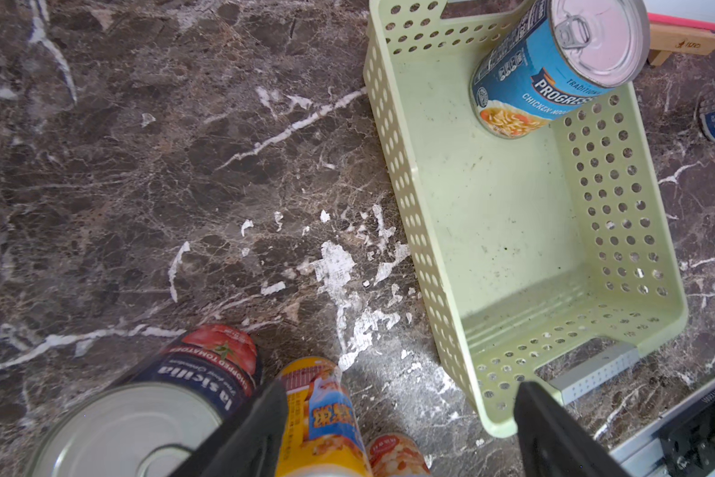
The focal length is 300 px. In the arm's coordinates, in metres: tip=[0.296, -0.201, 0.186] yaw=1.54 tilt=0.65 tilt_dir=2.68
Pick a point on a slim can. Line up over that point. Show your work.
Slim can: pixel (402, 473)
Spot straight below the gripper: (340, 312)
Error right in the picture ≈ 0.041 m
Error up in the picture ≈ -0.102 m
Picture right, in the arm's axes = (cos(yaw), sin(yaw)) = (cos(1.54), sin(1.54)) = (0.031, 1.000)
Picture up, in the arm's axes = (-sin(yaw), cos(yaw)) = (-1.000, 0.031)
Move = error right × picture right + error up × picture up = 0.041 × (0.031, 1.000) + (-0.102) × (-1.000, 0.031) = (0.103, 0.038) m
New position = tip + move = (0.296, -0.201) + (0.103, 0.038) = (0.399, -0.163) m
Length of the move = √(0.103² + 0.038²) = 0.110 m
Lined up before the move (within 0.02 m)? 0.110 ≥ 0.02, so no
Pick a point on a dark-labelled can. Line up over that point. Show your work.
Dark-labelled can: pixel (121, 441)
Spot straight below the gripper: (340, 312)
Error right in the picture ≈ -0.103 m
Error up in the picture ≈ -0.031 m
Picture right, in the arm's axes = (cos(yaw), sin(yaw)) = (cos(1.54), sin(1.54)) = (0.031, 1.000)
Picture up, in the arm's axes = (-sin(yaw), cos(yaw)) = (-1.000, 0.031)
Move = error right × picture right + error up × picture up = -0.103 × (0.031, 1.000) + (-0.031) × (-1.000, 0.031) = (0.028, -0.104) m
New position = tip + move = (0.296, -0.201) + (0.028, -0.104) = (0.324, -0.305) m
Length of the move = √(0.028² + (-0.104)²) = 0.108 m
Lined up before the move (within 0.02 m)? 0.108 ≥ 0.02, so no
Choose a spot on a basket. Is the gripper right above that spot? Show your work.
Basket: pixel (535, 218)
Spot straight below the gripper: (340, 312)
Error right in the picture ≈ 0.198 m
Error up in the picture ≈ 0.080 m
Picture right, in the arm's axes = (cos(yaw), sin(yaw)) = (cos(1.54), sin(1.54)) = (0.031, 1.000)
Picture up, in the arm's axes = (-sin(yaw), cos(yaw)) = (-1.000, 0.031)
Move = error right × picture right + error up × picture up = 0.198 × (0.031, 1.000) + 0.080 × (-1.000, 0.031) = (-0.074, 0.200) m
New position = tip + move = (0.296, -0.201) + (-0.074, 0.200) = (0.222, -0.001) m
Length of the move = √((-0.074)² + 0.200²) = 0.213 m
Lined up (within 0.02 m)? 0.213 ≥ 0.02, so no
